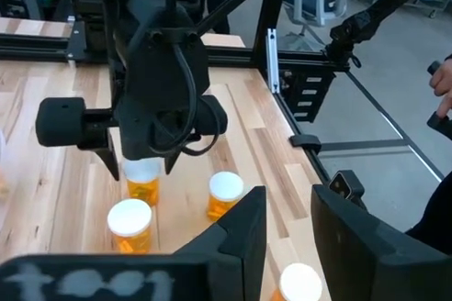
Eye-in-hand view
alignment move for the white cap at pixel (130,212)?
left: 0.161 m; down: 0.127 m
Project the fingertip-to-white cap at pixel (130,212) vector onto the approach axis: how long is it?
approximately 0.189 m
